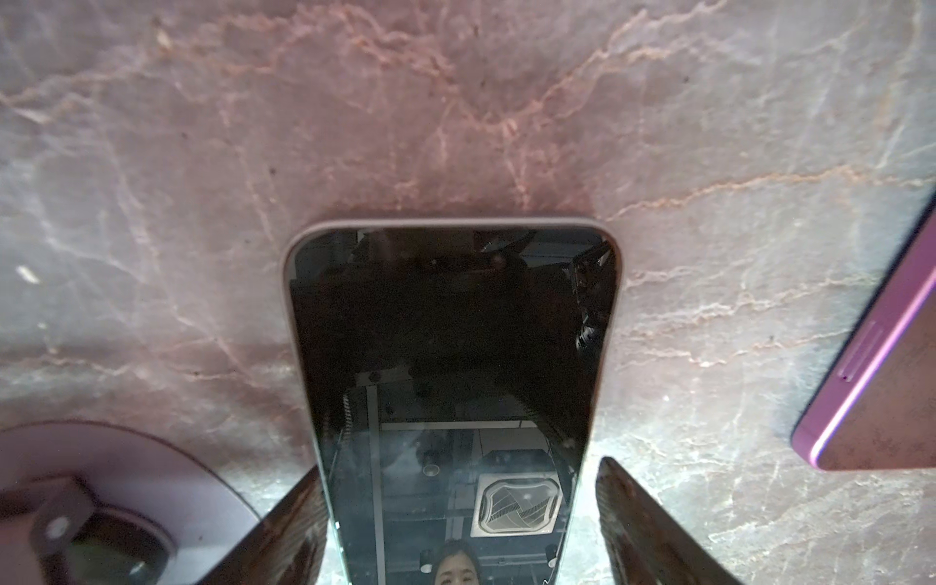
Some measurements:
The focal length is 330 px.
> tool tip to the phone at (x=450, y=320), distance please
Looks like 5 cm.
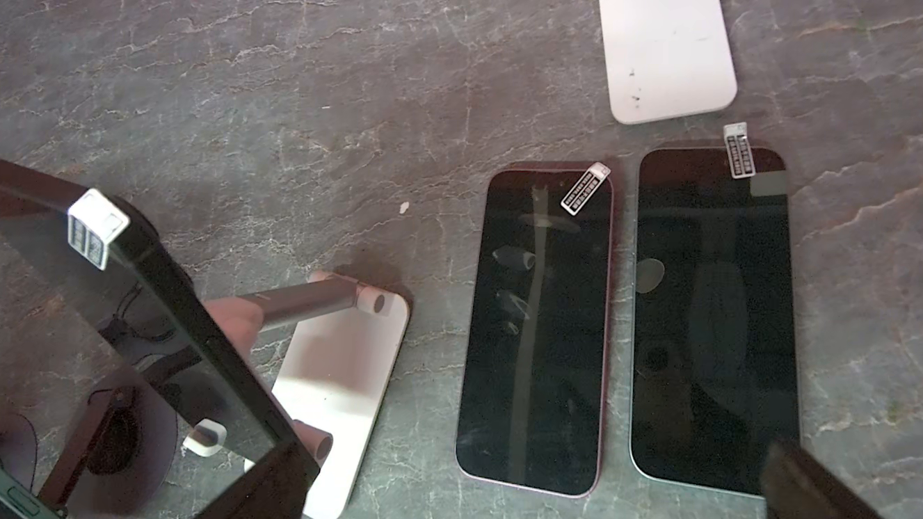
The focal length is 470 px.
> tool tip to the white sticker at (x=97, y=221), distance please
Looks like 11 cm.
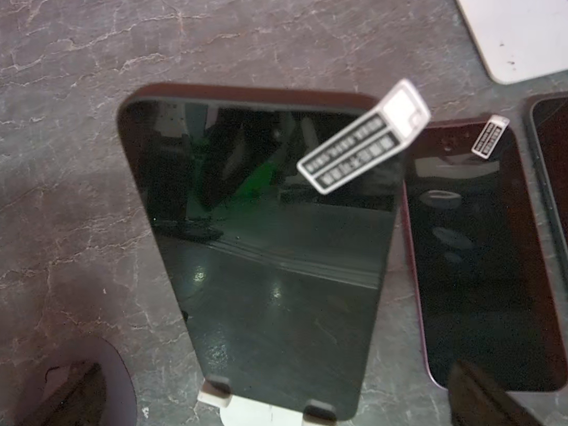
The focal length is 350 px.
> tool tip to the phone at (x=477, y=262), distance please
Looks like 16 cm.
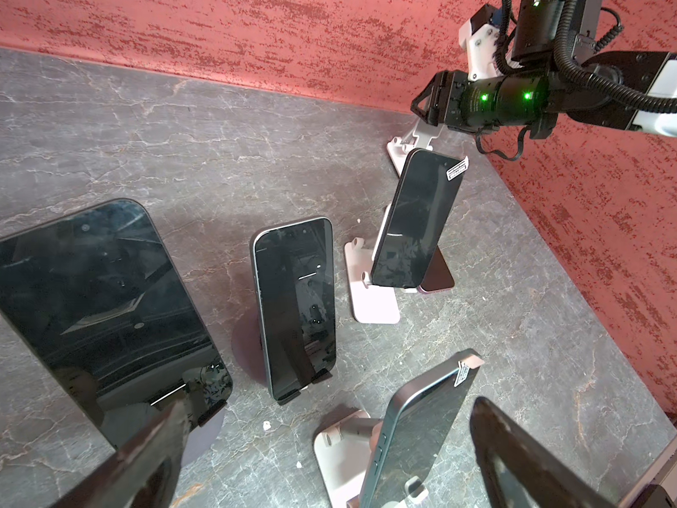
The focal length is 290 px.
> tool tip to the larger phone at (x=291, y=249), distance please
Looks like 13 cm.
